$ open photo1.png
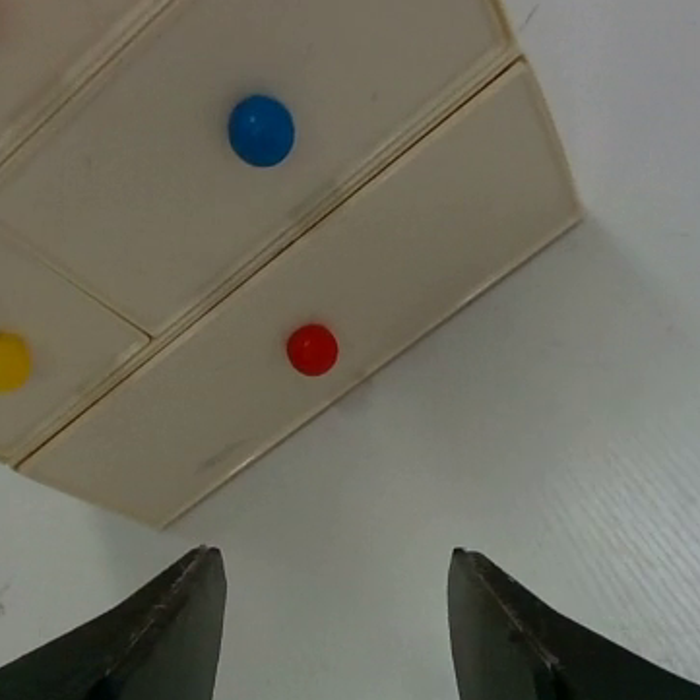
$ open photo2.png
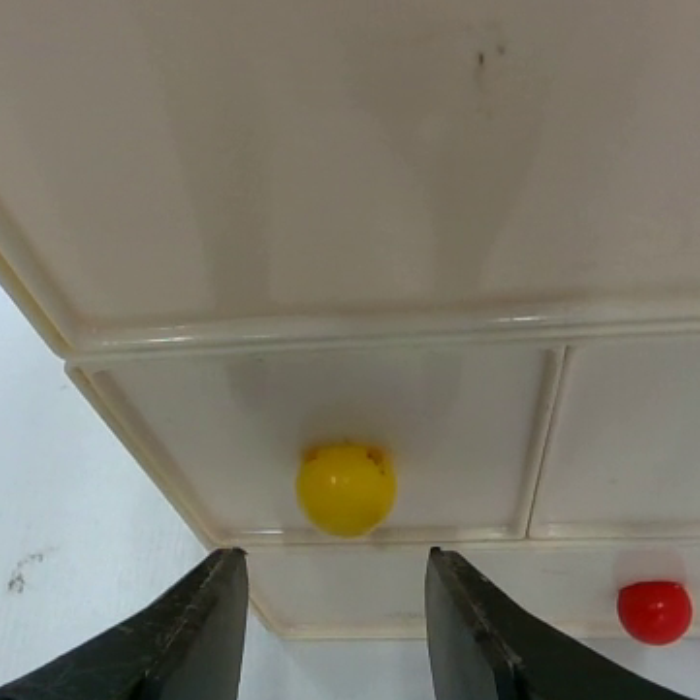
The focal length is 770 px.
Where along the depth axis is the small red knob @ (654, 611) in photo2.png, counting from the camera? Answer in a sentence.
The small red knob @ (654, 611) in photo2.png is at a depth of 201 mm.
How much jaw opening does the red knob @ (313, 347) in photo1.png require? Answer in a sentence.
From the image, the width of the red knob @ (313, 347) in photo1.png is estimated at 18 mm.
